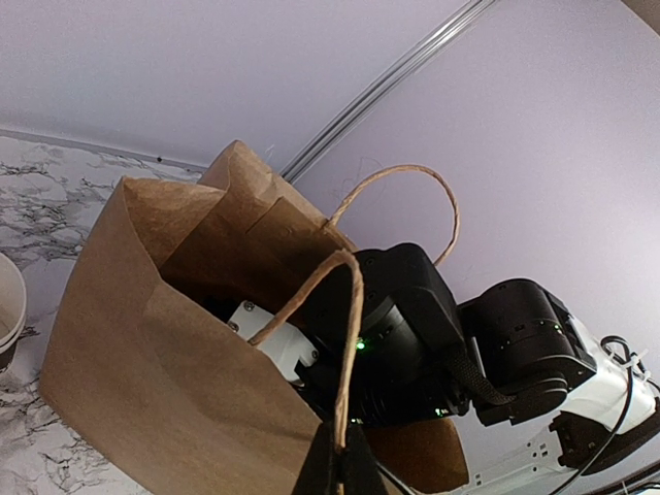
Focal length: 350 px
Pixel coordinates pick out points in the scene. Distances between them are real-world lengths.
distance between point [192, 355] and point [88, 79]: 523 mm
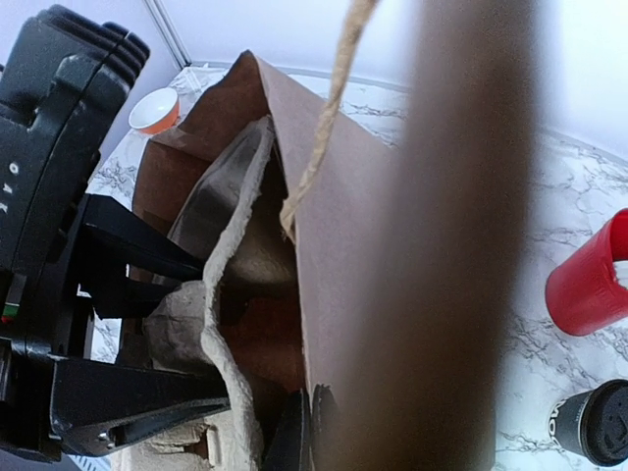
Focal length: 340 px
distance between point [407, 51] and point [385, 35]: 49 mm
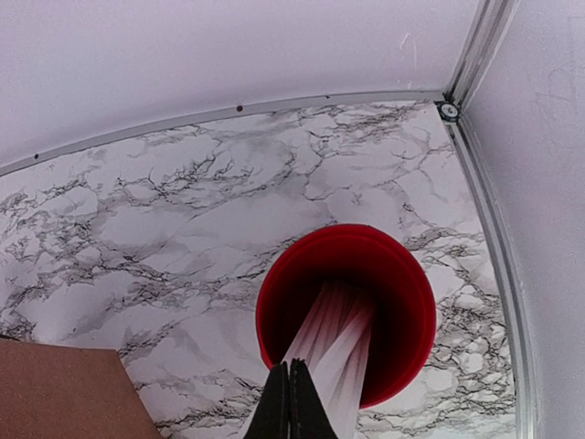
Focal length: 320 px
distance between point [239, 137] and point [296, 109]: 90 mm
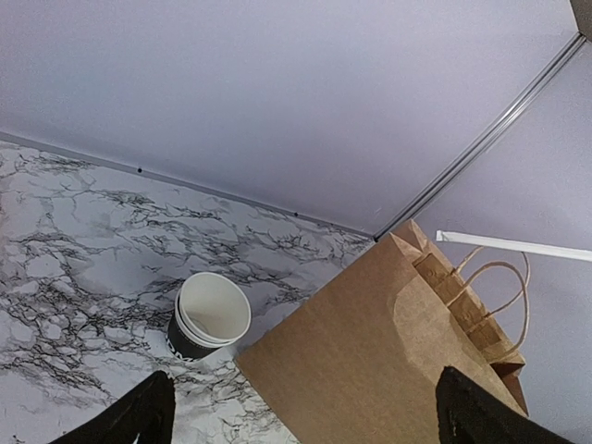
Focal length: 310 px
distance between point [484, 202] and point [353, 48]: 556 mm
